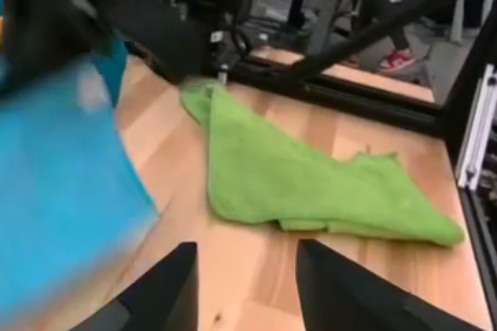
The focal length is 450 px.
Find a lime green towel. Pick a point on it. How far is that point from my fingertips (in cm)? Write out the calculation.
Where the fingertips would meet: pixel (245, 260), depth ≈ 11.0 cm
Lime green towel: pixel (312, 179), depth ≈ 43.3 cm
Ahead = object depth - fingertip depth = 43.3 - 11.0 = 32.3 cm
Right of the fingertips ≈ 9.5 cm
Down from the fingertips ≈ -2.2 cm
Straight-line distance = √(ahead² + right² + down²) = √(32.3² + 9.5² + (-2.2)²) = 33.7 cm
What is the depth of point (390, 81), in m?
0.718
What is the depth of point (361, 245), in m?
0.393
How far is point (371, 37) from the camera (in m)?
0.547
